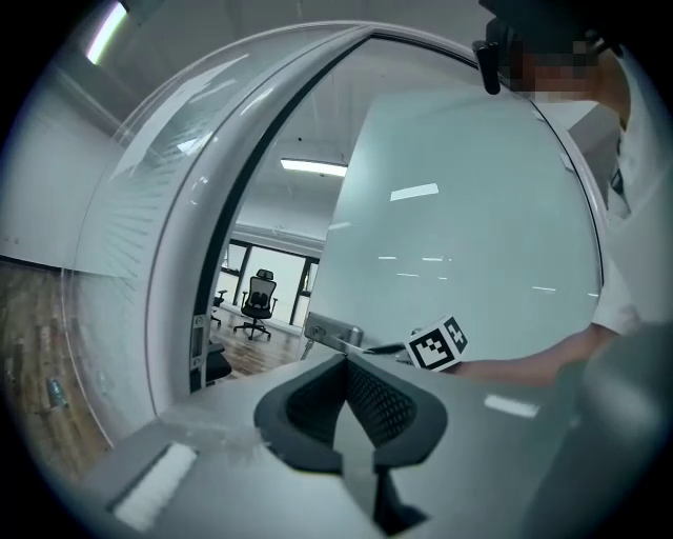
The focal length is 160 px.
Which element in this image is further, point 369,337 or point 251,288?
point 251,288

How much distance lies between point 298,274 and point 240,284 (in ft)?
5.040

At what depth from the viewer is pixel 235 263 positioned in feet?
11.958

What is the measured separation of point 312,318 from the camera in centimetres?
41.2

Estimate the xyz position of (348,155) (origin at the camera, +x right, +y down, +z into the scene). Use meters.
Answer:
(0.138, -1.902, 2.244)

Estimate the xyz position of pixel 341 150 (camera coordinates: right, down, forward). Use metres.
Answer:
(0.018, -1.950, 2.172)

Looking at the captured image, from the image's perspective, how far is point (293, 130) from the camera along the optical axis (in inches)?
75.17

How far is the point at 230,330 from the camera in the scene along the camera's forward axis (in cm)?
221.9

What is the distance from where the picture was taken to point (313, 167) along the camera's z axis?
6.631 feet

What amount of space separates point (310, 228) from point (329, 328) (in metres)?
3.137

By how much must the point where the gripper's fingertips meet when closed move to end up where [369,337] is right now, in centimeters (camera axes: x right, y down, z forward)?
(6.5, 10.9, 26.2)

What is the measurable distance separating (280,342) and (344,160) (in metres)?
3.276

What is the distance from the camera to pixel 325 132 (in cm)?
189.0

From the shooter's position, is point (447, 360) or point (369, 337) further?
point (369, 337)

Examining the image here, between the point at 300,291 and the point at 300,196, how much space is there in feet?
7.106

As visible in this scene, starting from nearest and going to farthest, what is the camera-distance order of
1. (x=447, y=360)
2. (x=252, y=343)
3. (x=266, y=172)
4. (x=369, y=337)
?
(x=447, y=360) < (x=369, y=337) < (x=252, y=343) < (x=266, y=172)

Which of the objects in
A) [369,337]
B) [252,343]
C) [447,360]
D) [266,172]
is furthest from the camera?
[266,172]

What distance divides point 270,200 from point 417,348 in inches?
159.82

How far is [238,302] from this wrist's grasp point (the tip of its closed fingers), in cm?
426.7

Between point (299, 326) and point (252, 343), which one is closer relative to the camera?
point (252, 343)

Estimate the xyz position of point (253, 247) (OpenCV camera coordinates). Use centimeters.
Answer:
(-214.5, -59.7, 364.6)

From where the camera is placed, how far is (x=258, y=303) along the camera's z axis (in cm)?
265.5

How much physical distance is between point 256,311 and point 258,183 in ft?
10.178

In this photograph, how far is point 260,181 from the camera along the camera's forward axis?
10.922 ft

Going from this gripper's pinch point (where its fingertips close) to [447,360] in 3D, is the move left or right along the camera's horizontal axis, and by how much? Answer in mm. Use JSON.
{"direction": "right", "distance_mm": 148}

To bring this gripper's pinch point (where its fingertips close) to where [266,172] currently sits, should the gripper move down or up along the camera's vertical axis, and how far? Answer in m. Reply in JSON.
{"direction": "up", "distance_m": 2.238}

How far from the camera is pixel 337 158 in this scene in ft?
7.726
